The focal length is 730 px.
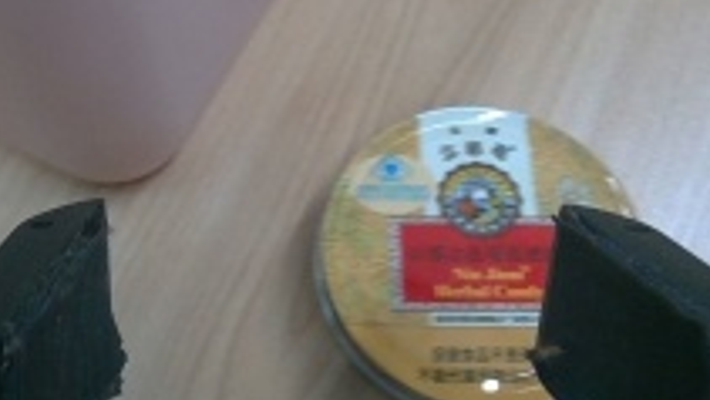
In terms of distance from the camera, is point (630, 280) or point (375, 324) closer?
point (630, 280)

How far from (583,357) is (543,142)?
8.4 centimetres

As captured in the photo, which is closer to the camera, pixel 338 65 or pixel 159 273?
pixel 159 273

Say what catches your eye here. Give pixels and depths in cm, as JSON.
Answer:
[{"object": "flat round tin", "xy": [466, 257], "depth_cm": 16.0}]

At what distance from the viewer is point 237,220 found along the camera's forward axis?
18.3 cm

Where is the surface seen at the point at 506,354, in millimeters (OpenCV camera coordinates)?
(30, 32, 152)

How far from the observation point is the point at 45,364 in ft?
0.241

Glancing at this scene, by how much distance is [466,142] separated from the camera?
0.171 metres

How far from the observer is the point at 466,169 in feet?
0.552

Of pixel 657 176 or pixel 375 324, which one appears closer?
pixel 375 324

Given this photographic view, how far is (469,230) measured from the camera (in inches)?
6.41

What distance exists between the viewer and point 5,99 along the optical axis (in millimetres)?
155

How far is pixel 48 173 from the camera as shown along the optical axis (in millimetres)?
184

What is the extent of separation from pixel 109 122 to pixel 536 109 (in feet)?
0.365

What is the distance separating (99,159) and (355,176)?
0.061 metres

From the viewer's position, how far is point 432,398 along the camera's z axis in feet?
0.483

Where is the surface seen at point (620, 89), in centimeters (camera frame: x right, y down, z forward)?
(7.0, -2.9, 20.6)

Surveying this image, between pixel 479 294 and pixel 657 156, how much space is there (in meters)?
0.073
